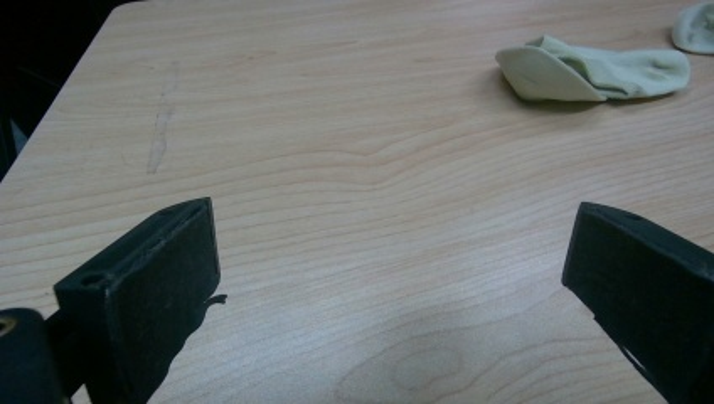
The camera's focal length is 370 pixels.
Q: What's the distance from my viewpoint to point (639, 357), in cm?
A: 7.3 centimetres or so.
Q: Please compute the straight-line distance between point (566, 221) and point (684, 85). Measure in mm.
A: About 170 millimetres apart.
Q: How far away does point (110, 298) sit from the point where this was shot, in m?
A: It's roughly 0.055 metres from the lens.
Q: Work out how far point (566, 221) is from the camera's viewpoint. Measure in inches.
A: Approximately 6.7 inches.
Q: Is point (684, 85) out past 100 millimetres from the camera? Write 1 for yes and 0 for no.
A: 1
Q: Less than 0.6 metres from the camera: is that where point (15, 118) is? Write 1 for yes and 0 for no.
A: 0
